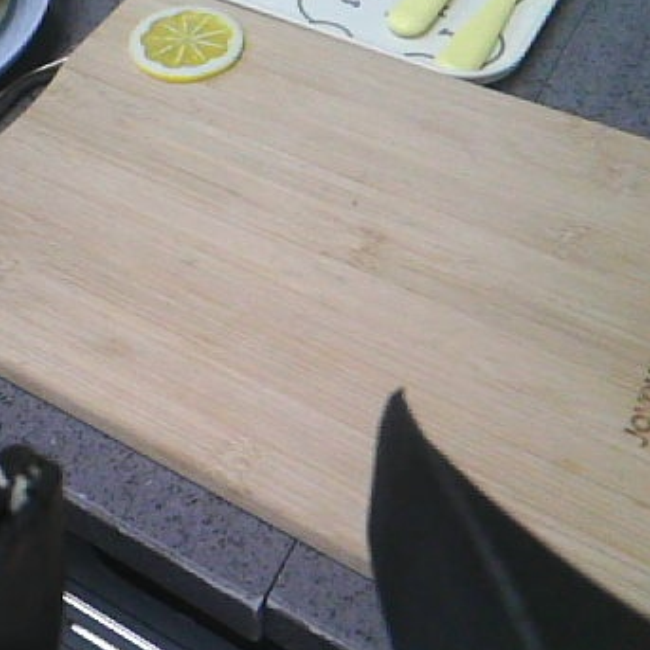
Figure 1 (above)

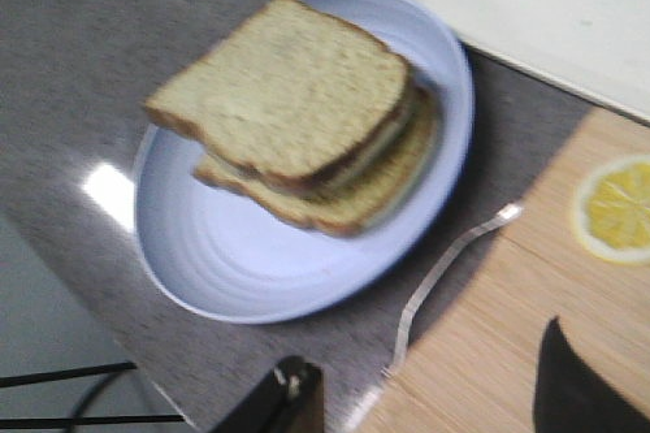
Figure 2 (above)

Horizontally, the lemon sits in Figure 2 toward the right.
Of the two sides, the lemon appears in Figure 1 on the left.
